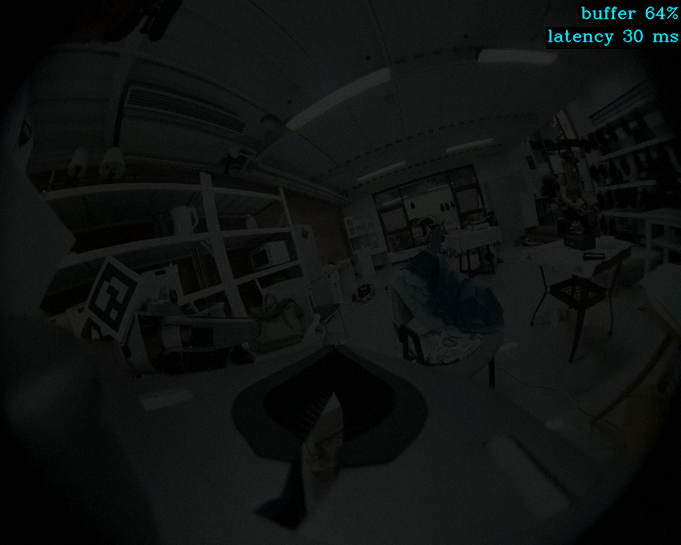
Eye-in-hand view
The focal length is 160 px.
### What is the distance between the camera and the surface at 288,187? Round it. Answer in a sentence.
The distance from the camera to the surface at 288,187 is 9 feet.

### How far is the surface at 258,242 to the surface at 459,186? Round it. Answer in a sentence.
The direct distance between the surface at 258,242 and the surface at 459,186 works out to 17 feet.

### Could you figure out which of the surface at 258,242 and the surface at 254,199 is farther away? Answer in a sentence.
Of the surface at 258,242 and the surface at 254,199, the more remote from the camera is the surface at 258,242.

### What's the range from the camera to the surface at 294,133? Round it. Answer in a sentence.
The picture puts the surface at 294,133 at a depth of 6 feet.

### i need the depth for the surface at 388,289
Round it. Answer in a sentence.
The distance between the camera and the surface at 388,289 comes out to 10 feet.

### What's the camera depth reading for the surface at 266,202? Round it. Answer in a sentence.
The range from the camera to the surface at 266,202 is 6 feet.

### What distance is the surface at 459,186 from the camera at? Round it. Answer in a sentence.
From the look of it, the surface at 459,186 is 12 feet from the camera.

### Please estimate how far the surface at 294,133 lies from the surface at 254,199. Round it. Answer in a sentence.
The distance of the surface at 294,133 from the surface at 254,199 is about 4 feet.

